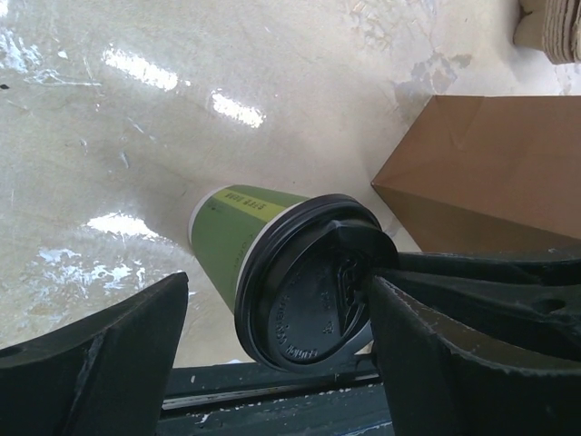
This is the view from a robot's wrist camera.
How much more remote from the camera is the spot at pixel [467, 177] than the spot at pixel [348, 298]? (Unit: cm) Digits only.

9.6

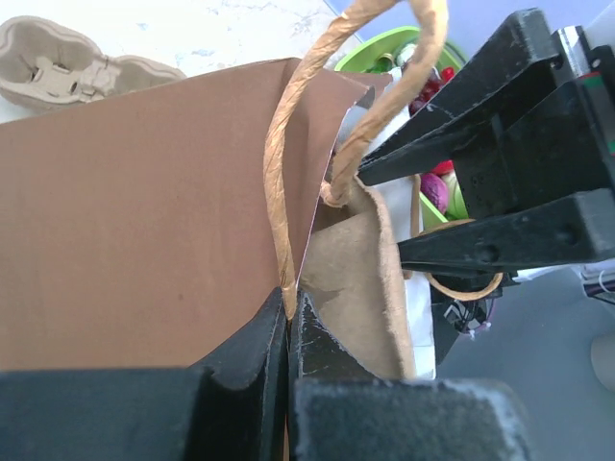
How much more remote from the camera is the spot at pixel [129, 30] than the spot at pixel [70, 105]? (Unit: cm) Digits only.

12.7

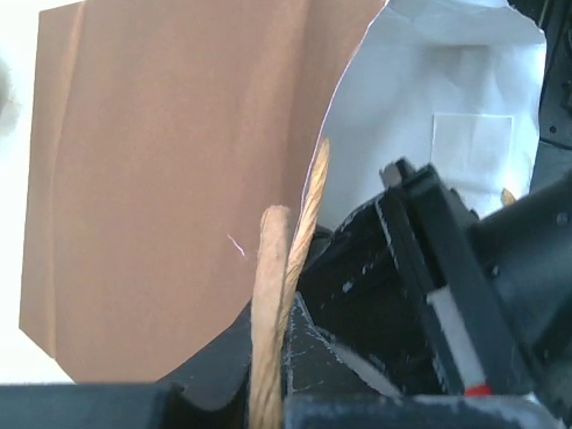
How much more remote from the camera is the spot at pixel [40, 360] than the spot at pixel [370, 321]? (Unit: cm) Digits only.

22.2

